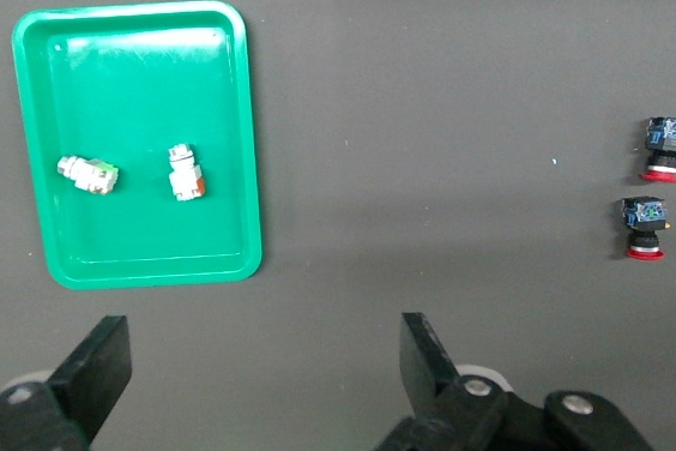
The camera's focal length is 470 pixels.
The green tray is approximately 10.5 inches in width.
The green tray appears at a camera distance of 22.0 inches.
